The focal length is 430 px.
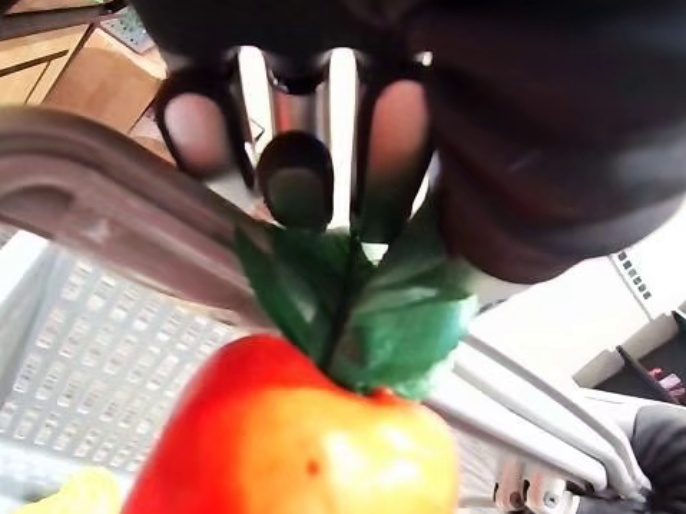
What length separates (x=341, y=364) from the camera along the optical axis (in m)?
0.094

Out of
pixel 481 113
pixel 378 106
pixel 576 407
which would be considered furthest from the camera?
pixel 576 407

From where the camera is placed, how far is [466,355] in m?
0.135

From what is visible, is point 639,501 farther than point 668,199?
Yes

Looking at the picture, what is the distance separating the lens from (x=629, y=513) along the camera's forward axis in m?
0.156

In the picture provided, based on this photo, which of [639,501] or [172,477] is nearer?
[172,477]

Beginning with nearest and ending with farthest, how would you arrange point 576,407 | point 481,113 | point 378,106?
point 481,113, point 378,106, point 576,407

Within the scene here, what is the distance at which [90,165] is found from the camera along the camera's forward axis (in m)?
0.087

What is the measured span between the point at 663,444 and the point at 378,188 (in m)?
0.174

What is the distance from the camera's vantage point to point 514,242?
0.072 m

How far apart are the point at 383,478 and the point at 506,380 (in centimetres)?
7.4

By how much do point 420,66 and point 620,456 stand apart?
16.2 cm

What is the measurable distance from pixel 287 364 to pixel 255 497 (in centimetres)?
3.0

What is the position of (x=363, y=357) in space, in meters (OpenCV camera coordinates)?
(0.004, 0.022, 0.093)

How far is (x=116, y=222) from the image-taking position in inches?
3.62

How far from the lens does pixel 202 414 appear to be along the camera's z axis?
0.099m

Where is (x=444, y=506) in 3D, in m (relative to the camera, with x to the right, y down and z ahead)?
(0.022, 0.054, 0.089)

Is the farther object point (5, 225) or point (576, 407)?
point (576, 407)

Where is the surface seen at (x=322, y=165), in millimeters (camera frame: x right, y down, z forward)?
(-5, -21, 103)

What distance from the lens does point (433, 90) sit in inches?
2.60

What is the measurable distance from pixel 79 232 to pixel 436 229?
0.074 meters

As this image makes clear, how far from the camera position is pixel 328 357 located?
0.097m

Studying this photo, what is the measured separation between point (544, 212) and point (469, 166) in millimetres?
13
